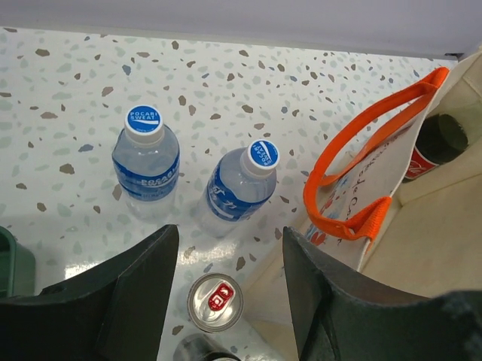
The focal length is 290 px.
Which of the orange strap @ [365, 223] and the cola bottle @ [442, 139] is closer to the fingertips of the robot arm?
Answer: the orange strap
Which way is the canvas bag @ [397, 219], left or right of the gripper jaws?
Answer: right
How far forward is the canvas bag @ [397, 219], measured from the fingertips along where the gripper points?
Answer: 197 mm
